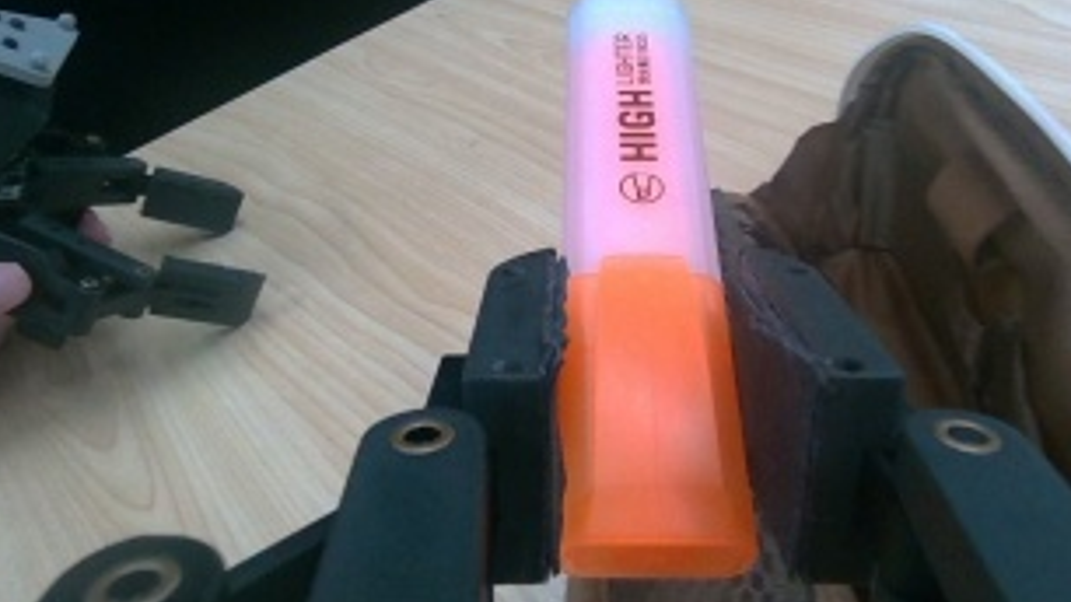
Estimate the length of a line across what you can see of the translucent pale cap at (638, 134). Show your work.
True size ≈ 2.2 cm
Opposite edges: (568, 134), (701, 134)
Apparent size = 701 - 568 = 133 px
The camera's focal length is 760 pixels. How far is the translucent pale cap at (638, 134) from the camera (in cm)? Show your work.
Distance from the camera = focal length * true size / apparent size = 760 * 2.2 / 133 = 12.6 cm
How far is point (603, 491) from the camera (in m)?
0.08
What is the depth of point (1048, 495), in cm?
6.1
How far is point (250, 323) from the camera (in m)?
0.32
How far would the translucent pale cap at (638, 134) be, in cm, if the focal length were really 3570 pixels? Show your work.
Distance from the camera = focal length * true size / apparent size = 3570 * 2.2 / 133 = 59.1 cm
